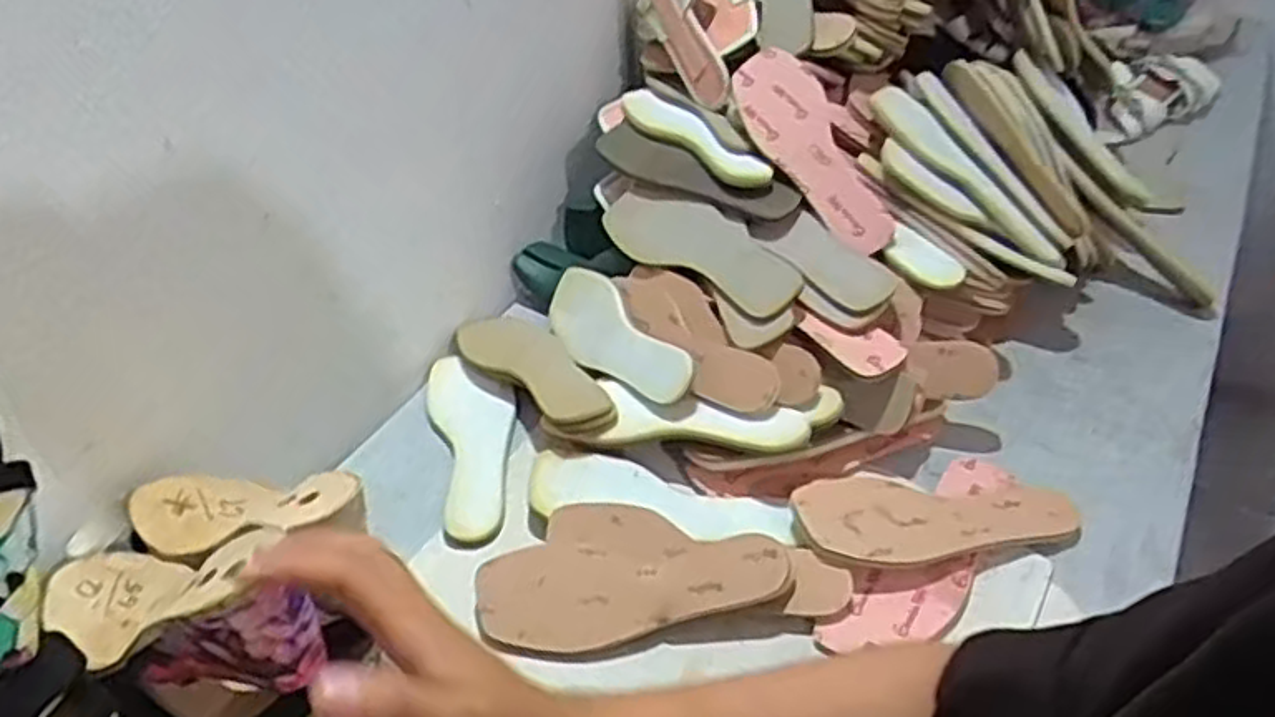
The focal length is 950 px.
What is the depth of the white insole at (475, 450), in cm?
91.2
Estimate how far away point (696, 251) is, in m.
0.910
